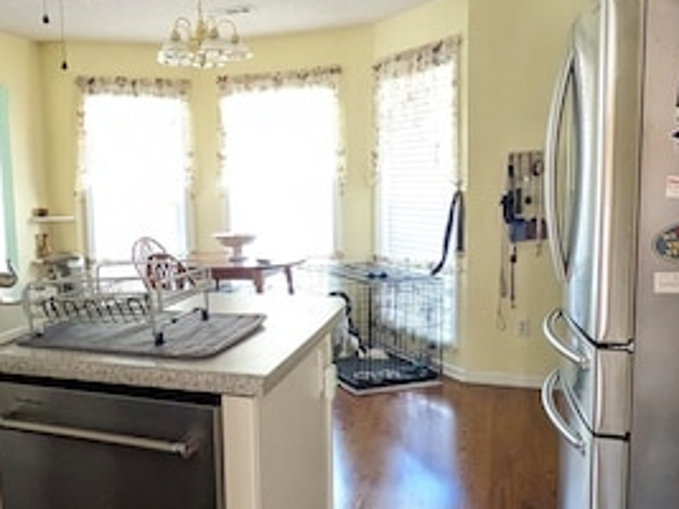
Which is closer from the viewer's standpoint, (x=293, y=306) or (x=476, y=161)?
(x=293, y=306)

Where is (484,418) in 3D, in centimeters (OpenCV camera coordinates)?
(74, 90, 369)

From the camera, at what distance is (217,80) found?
505cm

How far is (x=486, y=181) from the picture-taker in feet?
13.6

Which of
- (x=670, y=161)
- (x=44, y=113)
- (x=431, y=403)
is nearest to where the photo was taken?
(x=670, y=161)

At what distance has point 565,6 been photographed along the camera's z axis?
388 cm

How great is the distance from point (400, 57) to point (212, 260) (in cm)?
195

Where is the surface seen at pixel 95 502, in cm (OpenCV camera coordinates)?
(-57, 57, 140)

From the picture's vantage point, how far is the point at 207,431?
1.31m

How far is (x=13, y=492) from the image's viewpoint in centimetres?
146

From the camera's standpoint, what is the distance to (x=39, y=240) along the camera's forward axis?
478 centimetres

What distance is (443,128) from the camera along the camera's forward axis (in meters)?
4.30

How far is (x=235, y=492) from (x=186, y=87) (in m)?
4.26

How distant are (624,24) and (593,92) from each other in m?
0.18

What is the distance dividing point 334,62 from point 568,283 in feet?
10.7

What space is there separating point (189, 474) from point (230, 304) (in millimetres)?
780

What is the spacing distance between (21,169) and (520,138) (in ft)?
11.7

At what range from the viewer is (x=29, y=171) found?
4661mm

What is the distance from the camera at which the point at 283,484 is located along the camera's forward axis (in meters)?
1.52

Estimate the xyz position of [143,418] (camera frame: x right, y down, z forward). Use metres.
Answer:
(-0.44, 0.36, 1.34)

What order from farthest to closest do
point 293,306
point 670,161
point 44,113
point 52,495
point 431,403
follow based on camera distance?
point 44,113
point 431,403
point 293,306
point 670,161
point 52,495

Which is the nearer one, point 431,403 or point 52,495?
point 52,495

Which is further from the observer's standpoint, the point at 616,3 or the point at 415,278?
the point at 415,278
